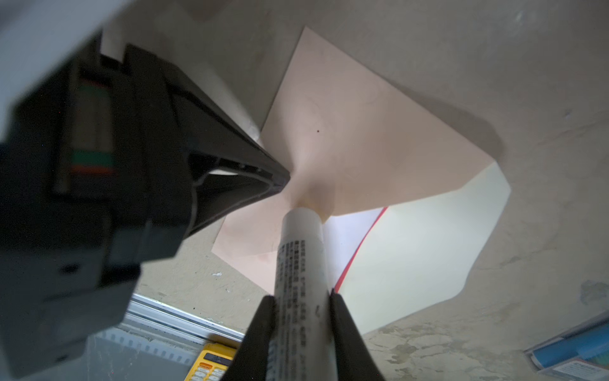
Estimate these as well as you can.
Of the spot at 221,74 and the spot at 549,273, the one farther from the camera is the spot at 549,273.
The z-distance from the camera to the spot at 183,261 is 7.6 in.
The direct distance between the spot at 549,273 and the spot at 208,52 works out to 10.9 in.
The distance separating the spot at 443,148 and the spot at 182,29 is roughly 5.9 in.
The estimated depth of the spot at 184,27 from the camera is 4.0 in.
The distance from the camera to the spot at 443,148 comes out to 4.8 in.
The spot at 183,261 lies at a distance from the spot at 221,74 of about 6.2 in.
